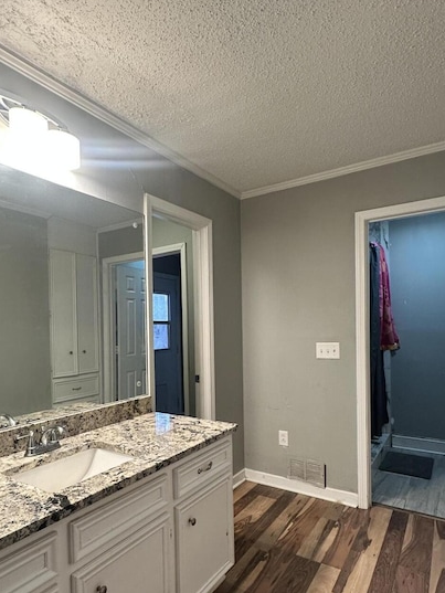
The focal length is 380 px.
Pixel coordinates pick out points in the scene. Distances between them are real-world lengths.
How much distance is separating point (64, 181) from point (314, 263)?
1.90 meters

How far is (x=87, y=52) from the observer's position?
1638 mm

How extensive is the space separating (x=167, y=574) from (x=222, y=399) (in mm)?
1598

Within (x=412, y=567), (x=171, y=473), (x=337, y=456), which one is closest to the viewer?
(x=171, y=473)

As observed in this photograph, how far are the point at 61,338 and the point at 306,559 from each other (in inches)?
71.5

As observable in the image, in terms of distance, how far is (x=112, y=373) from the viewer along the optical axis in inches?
76.7

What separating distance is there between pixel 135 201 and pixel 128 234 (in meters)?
0.21

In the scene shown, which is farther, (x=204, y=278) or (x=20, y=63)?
(x=204, y=278)

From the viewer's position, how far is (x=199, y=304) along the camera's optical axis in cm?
289

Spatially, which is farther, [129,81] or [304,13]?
[129,81]

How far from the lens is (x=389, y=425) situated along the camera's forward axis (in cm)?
413

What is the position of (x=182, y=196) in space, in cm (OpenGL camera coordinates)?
(-29, 67, -266)

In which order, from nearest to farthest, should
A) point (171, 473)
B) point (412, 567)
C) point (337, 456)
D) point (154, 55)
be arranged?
point (171, 473), point (154, 55), point (412, 567), point (337, 456)

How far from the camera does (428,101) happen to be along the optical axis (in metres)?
2.18

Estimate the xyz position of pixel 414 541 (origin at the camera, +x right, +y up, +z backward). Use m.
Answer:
(1.14, -1.48, -2.28)

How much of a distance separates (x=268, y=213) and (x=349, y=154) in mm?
730

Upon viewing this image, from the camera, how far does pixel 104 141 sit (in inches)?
82.3

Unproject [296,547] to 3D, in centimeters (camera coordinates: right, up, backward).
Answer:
(43, -149, -217)

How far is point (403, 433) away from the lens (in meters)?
4.12

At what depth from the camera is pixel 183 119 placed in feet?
7.20

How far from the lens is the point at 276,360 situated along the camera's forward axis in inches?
122

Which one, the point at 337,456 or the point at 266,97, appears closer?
the point at 266,97

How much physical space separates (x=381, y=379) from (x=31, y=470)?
337cm
